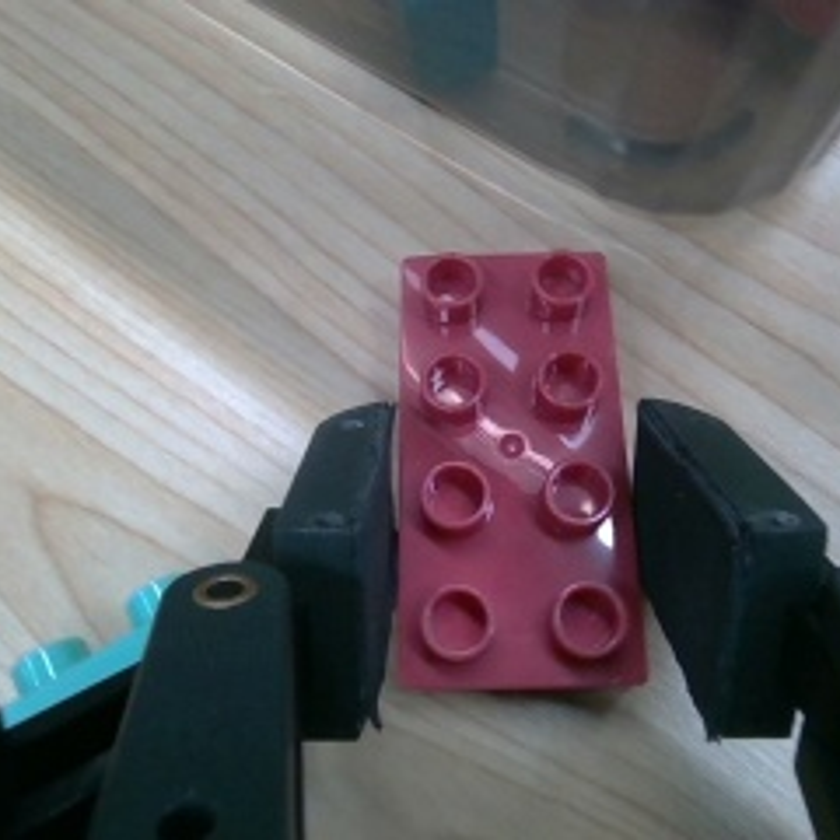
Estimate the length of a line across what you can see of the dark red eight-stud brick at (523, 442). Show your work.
True size ~ 5.6 cm
Opposite edges: (523, 253), (523, 687)
Size in pixels = 687 - 253 = 434 px
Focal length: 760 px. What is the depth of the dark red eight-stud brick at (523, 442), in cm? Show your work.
Depth = focal length * true size / size in pixels = 760 * 5.6 / 434 = 9.8 cm
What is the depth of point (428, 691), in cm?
9.7
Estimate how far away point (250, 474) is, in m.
0.116
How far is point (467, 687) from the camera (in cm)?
8.9
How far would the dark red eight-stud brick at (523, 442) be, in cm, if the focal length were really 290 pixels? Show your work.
Depth = focal length * true size / size in pixels = 290 * 5.6 / 434 = 3.7 cm
